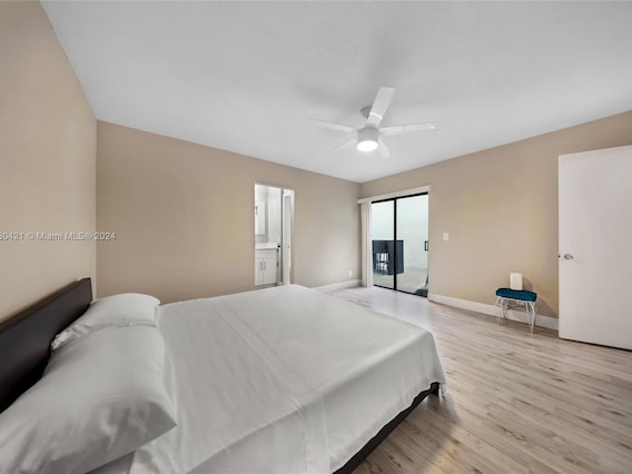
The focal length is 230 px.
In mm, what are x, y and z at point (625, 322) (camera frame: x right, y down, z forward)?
(3185, 871, 2110)

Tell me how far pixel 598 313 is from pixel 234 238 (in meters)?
4.58

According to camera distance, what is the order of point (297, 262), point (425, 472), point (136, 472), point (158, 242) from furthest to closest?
point (297, 262)
point (158, 242)
point (425, 472)
point (136, 472)

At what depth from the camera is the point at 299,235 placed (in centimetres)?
440

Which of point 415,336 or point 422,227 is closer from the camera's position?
point 415,336

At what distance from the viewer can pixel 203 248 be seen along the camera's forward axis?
11.1 ft

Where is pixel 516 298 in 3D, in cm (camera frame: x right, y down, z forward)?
(251, 77, 265)

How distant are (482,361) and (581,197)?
6.97 ft

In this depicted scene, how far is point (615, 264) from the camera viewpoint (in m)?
2.15

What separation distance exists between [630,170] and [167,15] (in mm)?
4179

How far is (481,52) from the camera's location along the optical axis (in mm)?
1580

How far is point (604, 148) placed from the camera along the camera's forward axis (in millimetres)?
2364

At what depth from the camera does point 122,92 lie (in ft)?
7.38

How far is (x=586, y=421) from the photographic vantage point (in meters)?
1.33

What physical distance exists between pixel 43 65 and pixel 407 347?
9.05ft

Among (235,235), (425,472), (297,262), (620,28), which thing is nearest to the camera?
(425,472)

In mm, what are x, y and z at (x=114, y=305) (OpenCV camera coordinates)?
(-1344, 461, 1622)

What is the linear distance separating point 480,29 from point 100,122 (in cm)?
377

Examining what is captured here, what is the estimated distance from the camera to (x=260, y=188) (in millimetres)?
5763

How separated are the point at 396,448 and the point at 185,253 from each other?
125 inches

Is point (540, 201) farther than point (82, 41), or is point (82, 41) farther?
point (540, 201)

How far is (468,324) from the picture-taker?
2.90 m

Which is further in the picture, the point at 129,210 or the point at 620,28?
the point at 129,210
